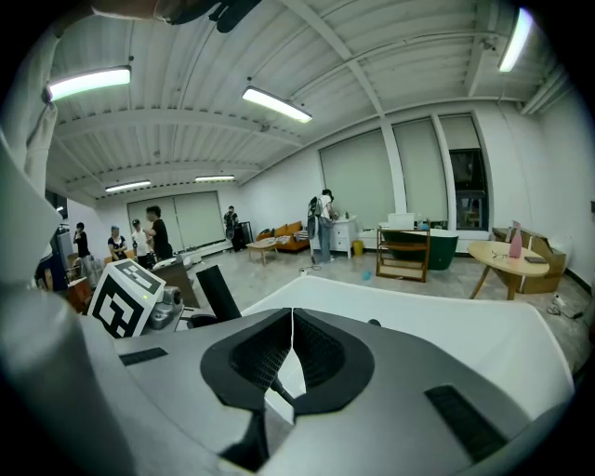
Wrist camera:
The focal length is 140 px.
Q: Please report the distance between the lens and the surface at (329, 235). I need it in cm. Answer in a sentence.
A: The surface at (329, 235) has a depth from the camera of 267.1 cm.
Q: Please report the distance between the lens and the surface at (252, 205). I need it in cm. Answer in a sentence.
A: The surface at (252, 205) has a depth from the camera of 526.9 cm.
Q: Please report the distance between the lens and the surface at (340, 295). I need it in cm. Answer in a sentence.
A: The surface at (340, 295) has a depth from the camera of 85.8 cm.
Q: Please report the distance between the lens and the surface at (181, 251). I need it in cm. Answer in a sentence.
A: The surface at (181, 251) has a depth from the camera of 410.9 cm.
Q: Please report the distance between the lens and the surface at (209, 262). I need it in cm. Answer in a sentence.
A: The surface at (209, 262) has a depth from the camera of 388.6 cm.
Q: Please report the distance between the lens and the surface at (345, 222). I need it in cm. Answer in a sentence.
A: The surface at (345, 222) has a depth from the camera of 260.9 cm.
